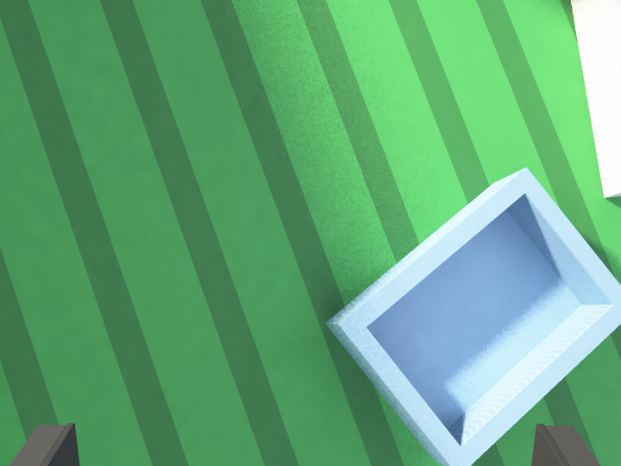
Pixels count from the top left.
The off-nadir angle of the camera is 11 deg.
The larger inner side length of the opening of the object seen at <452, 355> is 3.1 inches.
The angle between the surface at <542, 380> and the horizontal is 0 deg.
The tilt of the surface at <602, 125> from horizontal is 90 deg.
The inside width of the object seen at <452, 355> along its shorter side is 2.1 inches.
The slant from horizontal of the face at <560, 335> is 90 deg.
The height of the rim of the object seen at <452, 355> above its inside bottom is 0.8 inches.
